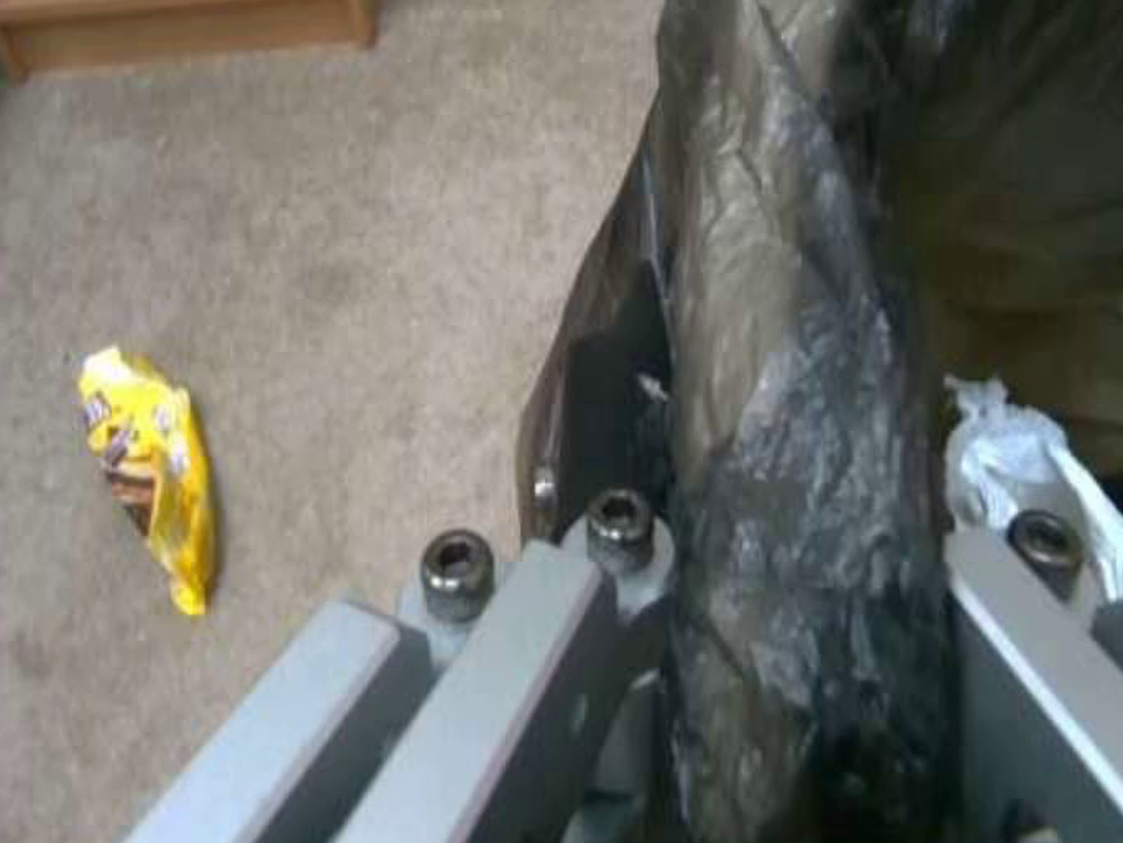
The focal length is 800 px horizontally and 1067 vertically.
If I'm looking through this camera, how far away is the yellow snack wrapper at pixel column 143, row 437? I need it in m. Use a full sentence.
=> The yellow snack wrapper at pixel column 143, row 437 is at a depth of 0.600 meters.
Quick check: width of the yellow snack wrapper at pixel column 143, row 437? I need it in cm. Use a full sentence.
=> The width across the yellow snack wrapper at pixel column 143, row 437 works out to 7.2 centimeters.
